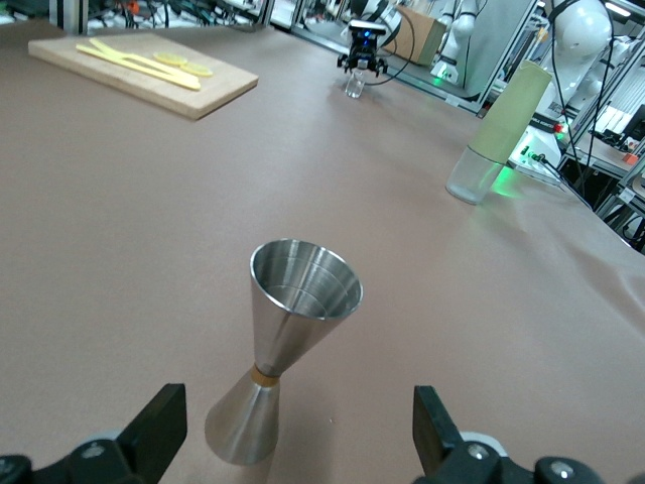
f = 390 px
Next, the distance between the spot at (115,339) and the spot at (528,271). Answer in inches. around 20.0 inches
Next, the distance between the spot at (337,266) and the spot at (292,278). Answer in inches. around 0.9 inches
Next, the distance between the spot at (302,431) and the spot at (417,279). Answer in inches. around 9.0 inches
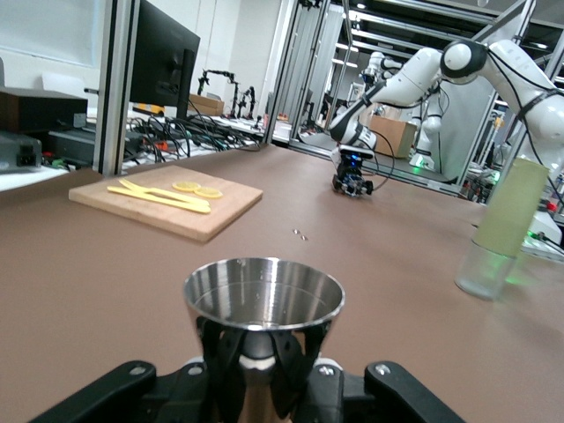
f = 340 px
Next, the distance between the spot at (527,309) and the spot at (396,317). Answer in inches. around 11.6 inches
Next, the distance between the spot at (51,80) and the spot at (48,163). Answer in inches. around 89.7 inches
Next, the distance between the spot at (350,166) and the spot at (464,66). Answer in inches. around 15.8 inches
